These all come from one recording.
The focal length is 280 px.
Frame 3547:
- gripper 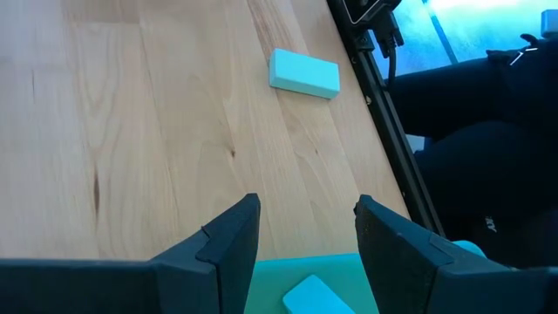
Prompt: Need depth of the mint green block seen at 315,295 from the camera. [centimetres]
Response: 18.9 cm.

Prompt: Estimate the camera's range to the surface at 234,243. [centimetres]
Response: 7.1 cm.

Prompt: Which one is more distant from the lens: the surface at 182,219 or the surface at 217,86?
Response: The surface at 217,86.

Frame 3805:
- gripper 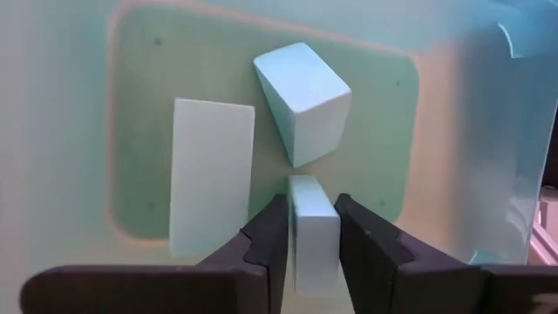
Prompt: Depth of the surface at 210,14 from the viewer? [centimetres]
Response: 12.7 cm.

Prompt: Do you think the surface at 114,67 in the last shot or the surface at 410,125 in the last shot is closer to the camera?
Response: The surface at 114,67 in the last shot.

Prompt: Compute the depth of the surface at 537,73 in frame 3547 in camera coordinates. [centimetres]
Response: 46.2 cm.

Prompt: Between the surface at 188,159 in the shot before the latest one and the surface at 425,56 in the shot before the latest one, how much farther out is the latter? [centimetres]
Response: 96.0 cm.

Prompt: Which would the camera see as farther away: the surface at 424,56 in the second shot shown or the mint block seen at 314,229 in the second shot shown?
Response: The surface at 424,56 in the second shot shown.

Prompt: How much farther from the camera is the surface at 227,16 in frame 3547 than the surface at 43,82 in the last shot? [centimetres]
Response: 14.2 cm.

